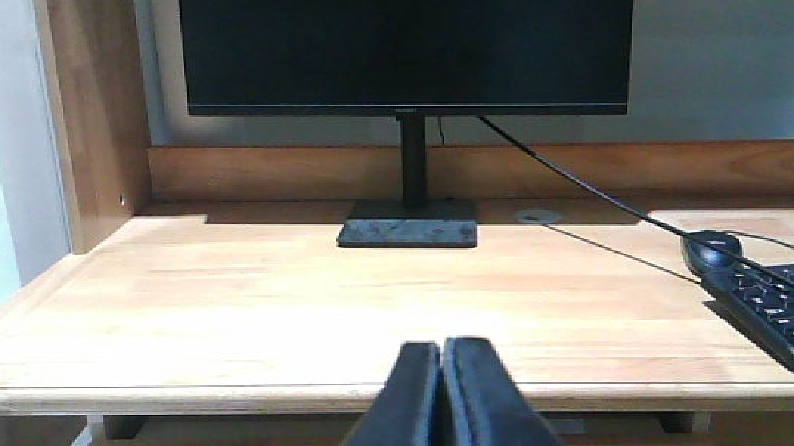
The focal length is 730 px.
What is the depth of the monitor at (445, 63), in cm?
89.1
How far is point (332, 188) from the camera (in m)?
1.08
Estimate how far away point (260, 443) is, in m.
0.64
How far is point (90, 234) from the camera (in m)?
0.89
